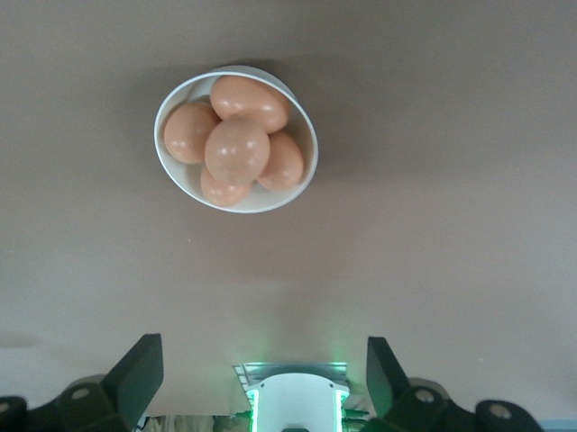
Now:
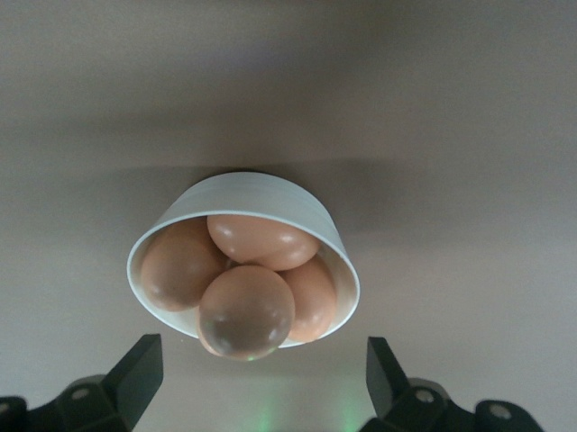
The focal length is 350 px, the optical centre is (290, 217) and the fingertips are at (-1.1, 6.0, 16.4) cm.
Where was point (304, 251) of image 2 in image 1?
[278, 119]
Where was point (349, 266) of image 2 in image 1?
[311, 132]
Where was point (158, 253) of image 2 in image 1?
[175, 117]
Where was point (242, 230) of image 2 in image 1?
[235, 94]
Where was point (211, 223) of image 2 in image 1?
[213, 94]
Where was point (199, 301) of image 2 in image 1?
[204, 155]
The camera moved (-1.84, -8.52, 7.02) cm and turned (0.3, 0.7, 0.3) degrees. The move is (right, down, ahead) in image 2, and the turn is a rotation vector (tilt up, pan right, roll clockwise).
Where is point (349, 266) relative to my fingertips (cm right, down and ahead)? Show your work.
Same point in image 1: (311, 132)
Lens distortion: small
Without the rotation = (311, 132) rotated by (-0.3, -0.7, -0.3) degrees = (306, 134)
Disparity in y = 134 - 266 = -132 px
Pixels from centre = 134 - 217 = -83 px
Depth = (focal length × move down - pixels from centre × move ahead) / disparity = (350 × (-8.52) - (-83) × 7.02) / (-132) = (-2982 - (-582.66)) / (-132) = -2399.34 / (-132) = 18.2 cm
Right of the camera = (x - centre x) × depth / focal length = (349 - 290) × 18.2 / 350 = 3.1 cm
Down from the camera = (y - centre y) × depth / focal length = (266 - 217) × 18.2 / 350 = 2.5 cm
From the fingertips = (right, down, depth) - fingertips = (3.1, 2.5, 18.2) - (-1.1, 6.0, 16.4) = (4.2, -3.5, 1.8) cm
Is that point where the fingertips would close? no
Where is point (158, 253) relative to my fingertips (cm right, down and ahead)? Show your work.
Same point in image 1: (175, 117)
Lens distortion: small
Without the rotation = (175, 117) rotated by (-0.3, -0.7, -0.3) degrees = (170, 119)
Disparity in y = 119 - 253 = -134 px
Pixels from centre = 119 - 217 = -98 px
Depth = (focal length × move down - pixels from centre × move ahead) / disparity = (350 × (-8.52) - (-98) × 7.02) / (-134) = (-2982 - (-687.96)) / (-134) = -2294.04 / (-134) = 17.1 cm
Right of the camera = (x - centre x) × depth / focal length = (158 - 290) × 17.1 / 350 = -6.4 cm
Down from the camera = (y - centre y) × depth / focal length = (253 - 217) × 17.1 / 350 = 1.8 cm
From the fingertips = (right, down, depth) - fingertips = (-6.4, 1.8, 17.1) - (-1.1, 6.0, 16.4) = (-5.3, -4.2, 0.7) cm
Is that point where the fingertips would close? no
